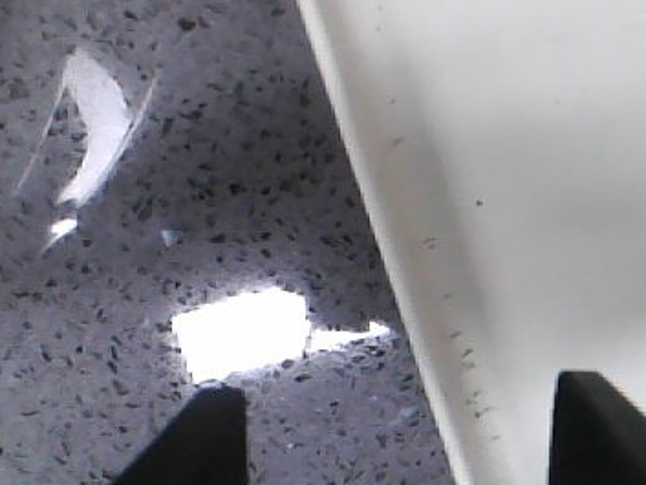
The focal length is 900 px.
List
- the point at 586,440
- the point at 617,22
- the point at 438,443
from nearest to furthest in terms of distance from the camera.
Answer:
the point at 586,440, the point at 617,22, the point at 438,443

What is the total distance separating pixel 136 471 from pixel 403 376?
100 millimetres

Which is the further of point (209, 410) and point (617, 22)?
point (617, 22)

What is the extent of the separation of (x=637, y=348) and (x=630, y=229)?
24mm

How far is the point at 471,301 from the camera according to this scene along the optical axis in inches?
7.11

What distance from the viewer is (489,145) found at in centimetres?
17.5

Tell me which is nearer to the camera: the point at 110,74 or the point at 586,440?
the point at 586,440

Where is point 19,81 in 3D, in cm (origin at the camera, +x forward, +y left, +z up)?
(18.7, 6.1, 3.2)

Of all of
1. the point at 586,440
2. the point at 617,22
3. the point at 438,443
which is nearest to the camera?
the point at 586,440

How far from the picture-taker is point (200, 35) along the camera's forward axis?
7.11 inches

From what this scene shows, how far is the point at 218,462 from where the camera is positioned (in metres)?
0.102

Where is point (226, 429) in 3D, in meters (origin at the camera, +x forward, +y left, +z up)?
(0.106, 0.011, -0.021)

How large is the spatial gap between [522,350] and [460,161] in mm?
40

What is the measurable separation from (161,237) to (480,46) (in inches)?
2.94

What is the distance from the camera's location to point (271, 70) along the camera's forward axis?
18.0 centimetres

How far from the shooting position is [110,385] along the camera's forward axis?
197 millimetres

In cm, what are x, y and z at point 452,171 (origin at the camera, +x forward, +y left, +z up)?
(17.7, -2.5, 1.4)

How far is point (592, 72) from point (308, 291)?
0.233ft

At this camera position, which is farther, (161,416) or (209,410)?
(161,416)

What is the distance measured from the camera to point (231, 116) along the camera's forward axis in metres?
0.183

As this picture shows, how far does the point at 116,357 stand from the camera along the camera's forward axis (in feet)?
0.642

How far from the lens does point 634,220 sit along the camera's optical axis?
0.173 m

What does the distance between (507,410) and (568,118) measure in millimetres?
60
